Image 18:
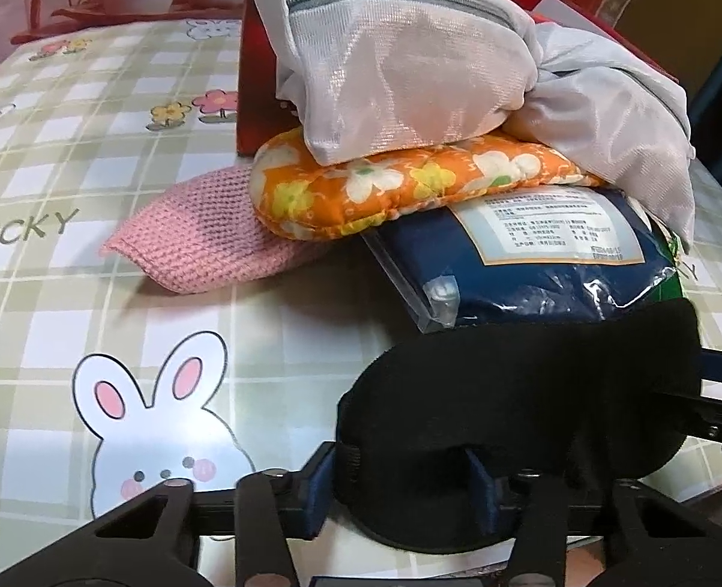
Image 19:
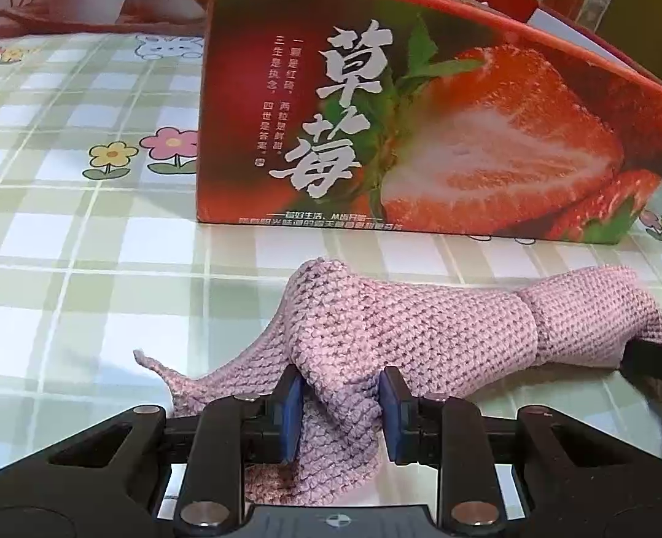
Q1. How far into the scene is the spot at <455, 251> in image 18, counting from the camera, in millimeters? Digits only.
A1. 167

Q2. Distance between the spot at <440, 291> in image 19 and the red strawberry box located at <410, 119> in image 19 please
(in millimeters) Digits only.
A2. 82

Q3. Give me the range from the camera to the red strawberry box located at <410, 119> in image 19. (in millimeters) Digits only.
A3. 198

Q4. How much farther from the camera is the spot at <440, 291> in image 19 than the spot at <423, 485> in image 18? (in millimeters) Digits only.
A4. 27

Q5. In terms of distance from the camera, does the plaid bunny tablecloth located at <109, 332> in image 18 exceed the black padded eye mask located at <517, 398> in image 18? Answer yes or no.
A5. Yes.

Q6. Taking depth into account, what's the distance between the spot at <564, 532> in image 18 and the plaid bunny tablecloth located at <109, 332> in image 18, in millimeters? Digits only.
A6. 198

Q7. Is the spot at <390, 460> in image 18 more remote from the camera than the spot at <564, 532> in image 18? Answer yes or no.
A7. Yes.

